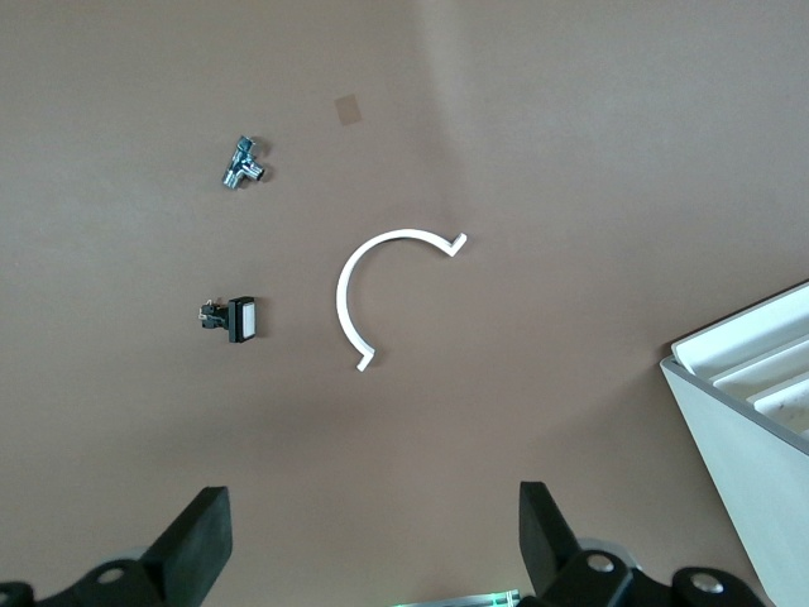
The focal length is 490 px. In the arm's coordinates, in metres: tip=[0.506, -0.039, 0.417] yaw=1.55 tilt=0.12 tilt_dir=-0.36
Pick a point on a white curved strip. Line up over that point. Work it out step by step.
White curved strip: pixel (450, 247)
Where the gripper would land: (414, 288)
Error right in the picture ≈ 0.042 m
Error up in the picture ≈ 0.049 m
Picture right, in the arm's axes = (cos(yaw), sin(yaw)) = (cos(1.55), sin(1.55)) = (0.021, 1.000)
Picture up, in the arm's axes = (-sin(yaw), cos(yaw)) = (-1.000, 0.021)
Move = error right × picture right + error up × picture up = 0.042 × (0.021, 1.000) + 0.049 × (-1.000, 0.021) = (-0.048, 0.043) m
Target = tip + move = (0.506, -0.039) + (-0.048, 0.043) = (0.458, 0.004) m
Length of the move = √((-0.048)² + 0.043²) = 0.064 m
Lined up before the move (within 0.02 m)? 0.064 ≥ 0.02, so no
